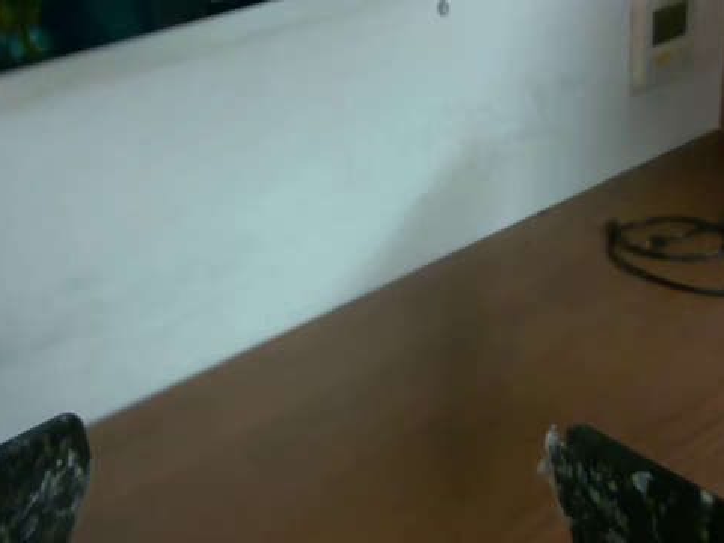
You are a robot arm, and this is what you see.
Which would the camera see as farther away: the surface at <130, 417> or the surface at <303, 490>?
The surface at <130, 417>
Is it the surface at <579, 112> or the surface at <122, 154> that's farther from the camera?
The surface at <579, 112>
camera to the surface at <198, 254> distance pls
(Unit: millimeters)
578 mm
How much distance lies between the surface at <270, 382> and the surface at <303, 490>, point to point, in millimeters?
170 mm
For this image, is the surface at <12, 322> less than 700 mm away from the camera? (yes/no)
Yes
What depth would a depth sensor at the camera report for the surface at <270, 382>, in millimeters?
576 mm
Judging from the image, how far is the surface at <130, 417> from the surface at <12, 322>, in millimeters?
170 mm
Based on this photo, what's the distance between the surface at <198, 254> and the surface at <122, 154>, in millimeters?
139 mm
